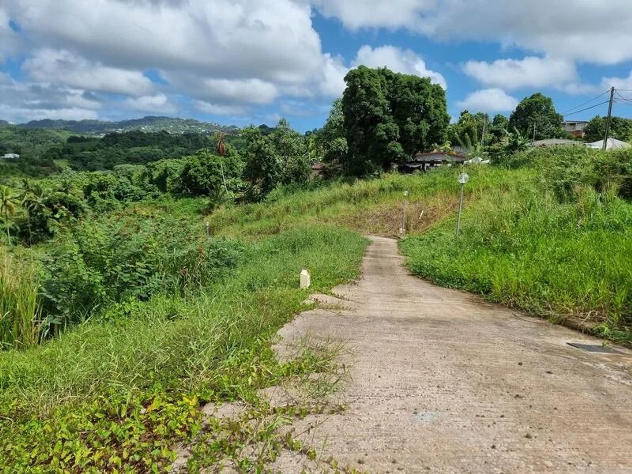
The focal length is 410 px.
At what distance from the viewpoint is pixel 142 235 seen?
261 inches

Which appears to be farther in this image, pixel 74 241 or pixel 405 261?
pixel 405 261

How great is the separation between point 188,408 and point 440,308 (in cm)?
420

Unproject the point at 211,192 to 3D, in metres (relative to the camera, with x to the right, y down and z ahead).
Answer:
(-11.10, -4.69, 43.84)

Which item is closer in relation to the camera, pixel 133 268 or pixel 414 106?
pixel 133 268

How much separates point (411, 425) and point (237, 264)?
7.63m

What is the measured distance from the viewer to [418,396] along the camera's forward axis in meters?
2.91

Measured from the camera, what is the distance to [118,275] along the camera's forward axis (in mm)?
5984

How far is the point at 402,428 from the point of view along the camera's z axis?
2.53 metres

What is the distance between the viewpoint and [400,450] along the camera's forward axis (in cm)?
231

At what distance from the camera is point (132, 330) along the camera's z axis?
418 cm

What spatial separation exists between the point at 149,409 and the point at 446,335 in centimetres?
297

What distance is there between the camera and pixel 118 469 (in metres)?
2.18

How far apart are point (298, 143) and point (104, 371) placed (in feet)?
111

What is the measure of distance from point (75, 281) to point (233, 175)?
4301 cm

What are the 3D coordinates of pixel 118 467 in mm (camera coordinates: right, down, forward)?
(-1046, 1219, 2191)

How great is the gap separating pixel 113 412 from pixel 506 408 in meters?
2.55

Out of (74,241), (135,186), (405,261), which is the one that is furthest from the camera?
(135,186)

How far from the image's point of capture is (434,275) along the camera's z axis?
29.6 ft

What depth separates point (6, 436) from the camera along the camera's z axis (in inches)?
97.8

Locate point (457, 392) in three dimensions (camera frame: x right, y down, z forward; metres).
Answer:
(1.02, 1.12, 2.98)

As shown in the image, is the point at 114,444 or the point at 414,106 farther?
the point at 414,106

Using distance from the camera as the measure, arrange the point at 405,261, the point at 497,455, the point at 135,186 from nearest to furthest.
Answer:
the point at 497,455 → the point at 405,261 → the point at 135,186
